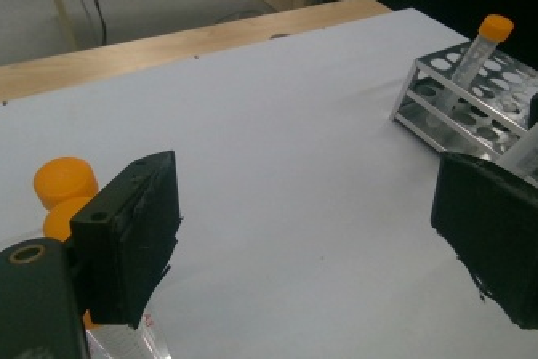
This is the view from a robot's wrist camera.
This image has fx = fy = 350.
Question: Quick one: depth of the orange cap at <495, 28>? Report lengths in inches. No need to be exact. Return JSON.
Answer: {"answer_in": 10}

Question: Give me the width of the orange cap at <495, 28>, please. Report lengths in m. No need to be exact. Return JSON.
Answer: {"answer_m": 0.02}

